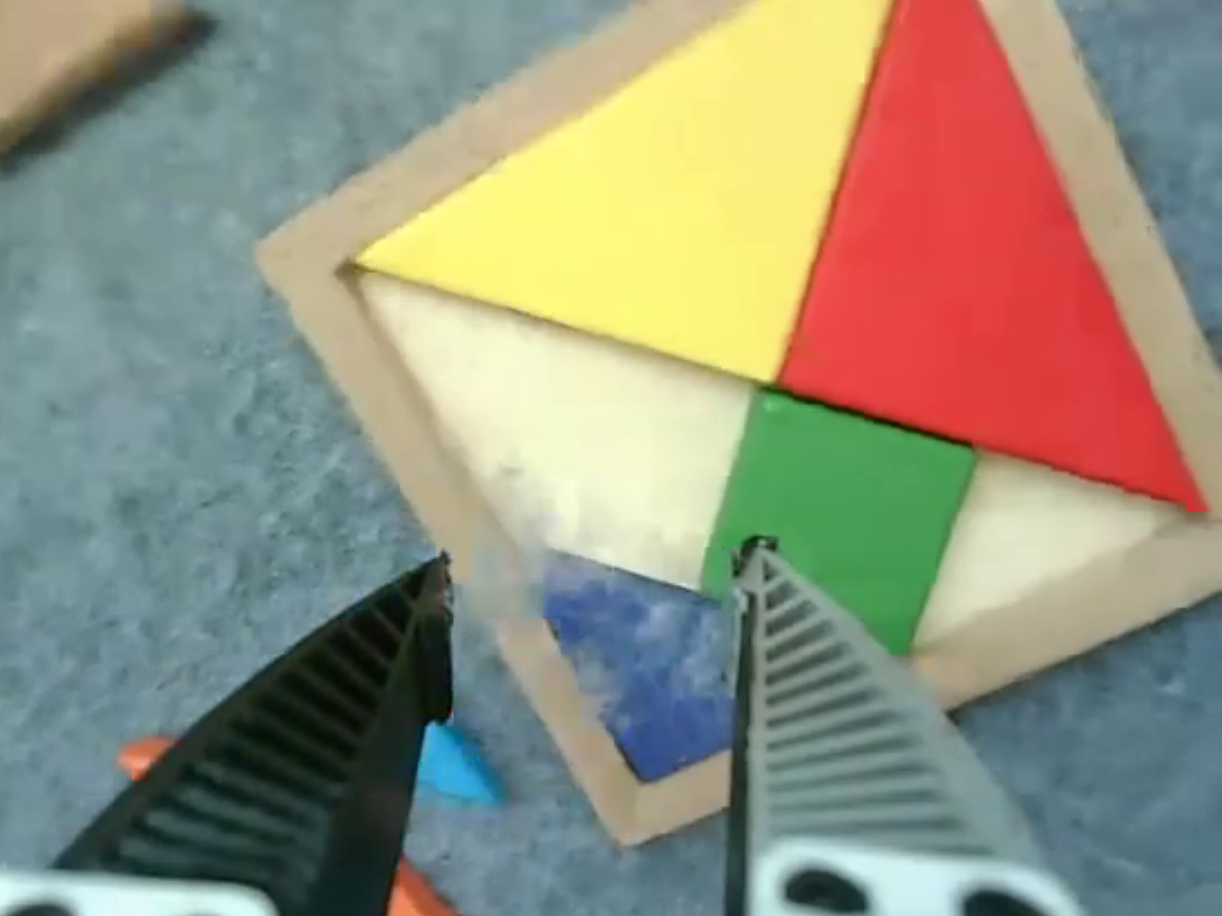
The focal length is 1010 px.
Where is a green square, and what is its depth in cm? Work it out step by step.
Pixel: (843, 508)
Endpoints: (726, 485), (943, 552)
Size in pixels = sqrt((943 - 726)**2 + (552 - 485)**2) = 227 px
True size ~ 3.6 cm
Distance = focal length * true size / size in pixels = 1010 * 3.6 / 227 = 16.0 cm
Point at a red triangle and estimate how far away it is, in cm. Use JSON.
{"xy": [955, 284], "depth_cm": 15.2}
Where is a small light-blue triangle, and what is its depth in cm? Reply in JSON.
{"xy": [456, 765], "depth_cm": 18.1}
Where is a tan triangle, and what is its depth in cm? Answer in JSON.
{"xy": [39, 39], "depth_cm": 15.8}
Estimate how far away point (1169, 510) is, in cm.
15.9
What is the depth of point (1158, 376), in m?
0.153
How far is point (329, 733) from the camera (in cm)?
9.9
